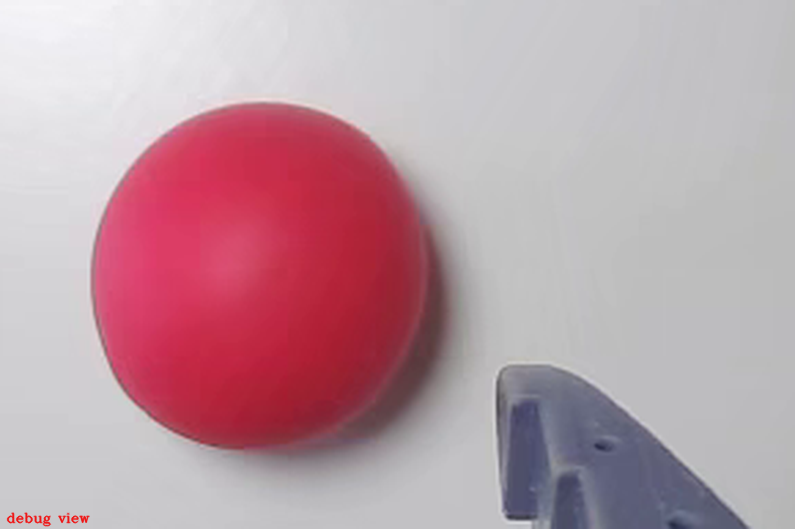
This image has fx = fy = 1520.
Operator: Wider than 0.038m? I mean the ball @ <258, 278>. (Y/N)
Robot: Y
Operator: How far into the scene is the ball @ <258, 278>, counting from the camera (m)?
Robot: 0.233m
